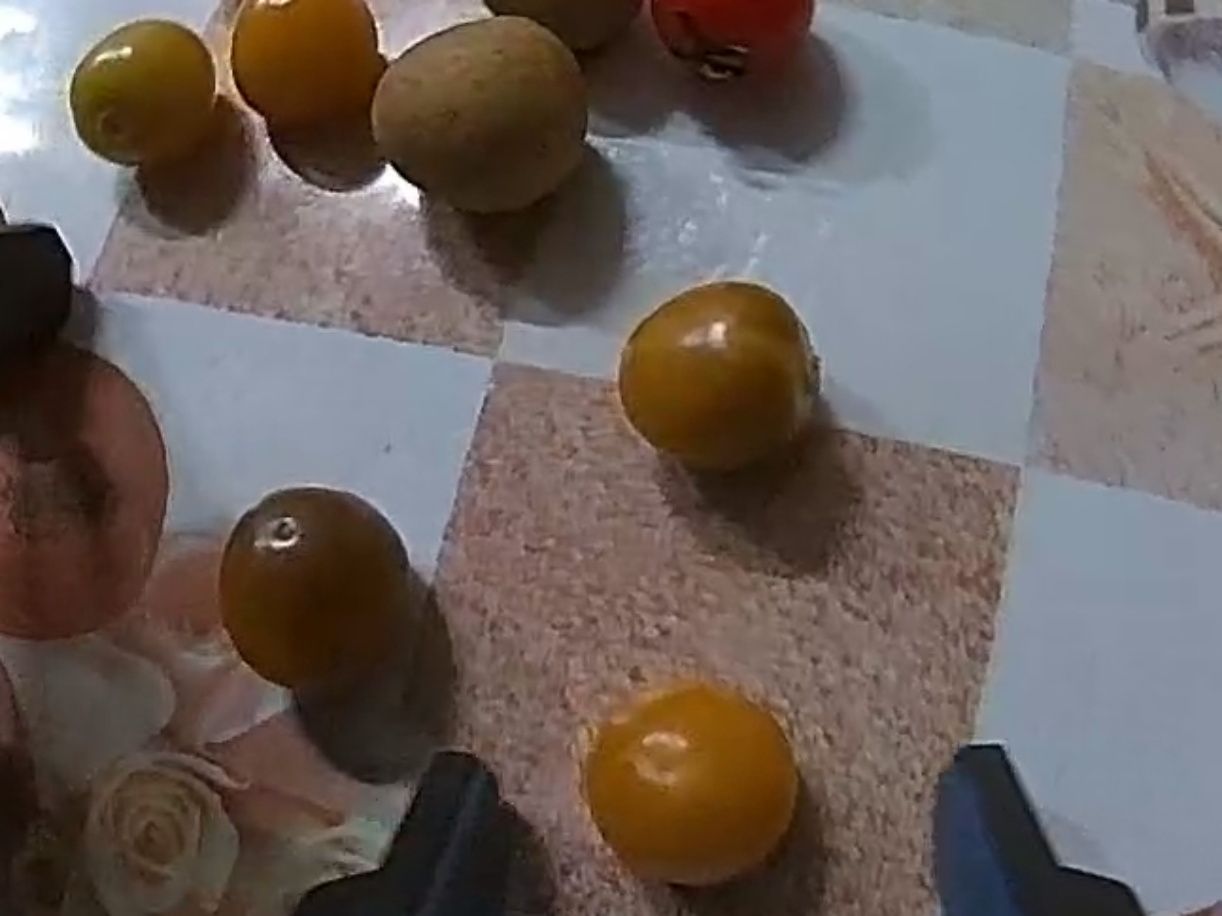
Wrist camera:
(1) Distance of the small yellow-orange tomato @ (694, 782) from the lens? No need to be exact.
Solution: 11 cm
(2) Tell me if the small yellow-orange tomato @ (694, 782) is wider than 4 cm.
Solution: no
